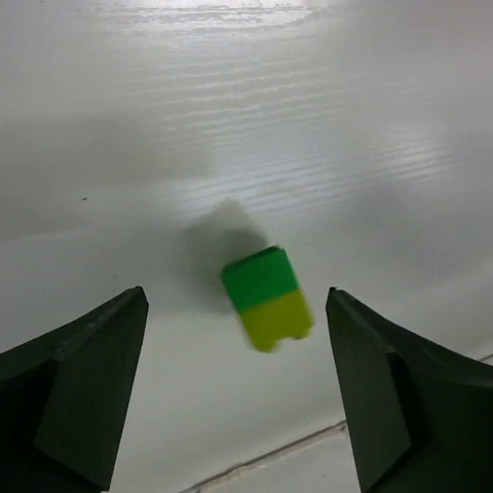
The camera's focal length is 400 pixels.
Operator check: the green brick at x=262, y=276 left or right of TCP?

right

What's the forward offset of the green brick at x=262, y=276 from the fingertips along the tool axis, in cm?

approx. 3.2 cm

